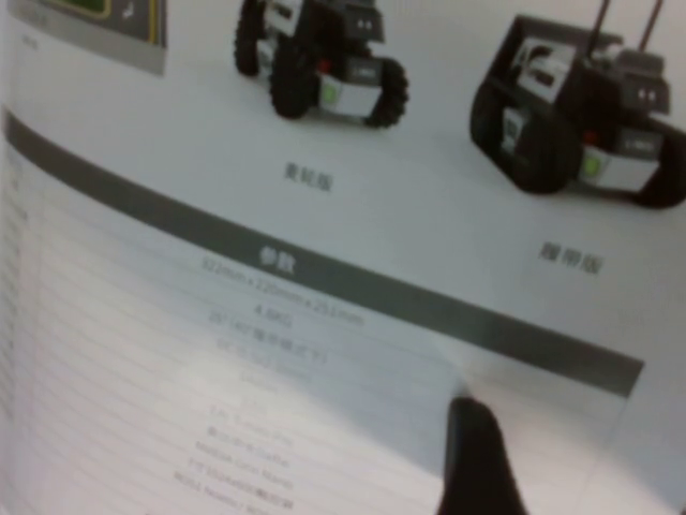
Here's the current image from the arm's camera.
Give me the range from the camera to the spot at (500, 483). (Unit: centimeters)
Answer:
8.7 centimeters
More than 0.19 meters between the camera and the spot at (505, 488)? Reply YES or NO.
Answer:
NO
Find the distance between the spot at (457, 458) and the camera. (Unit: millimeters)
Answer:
93 millimeters
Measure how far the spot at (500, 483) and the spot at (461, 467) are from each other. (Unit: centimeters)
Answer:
0.6 centimeters
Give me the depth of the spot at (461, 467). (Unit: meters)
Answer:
0.090 meters
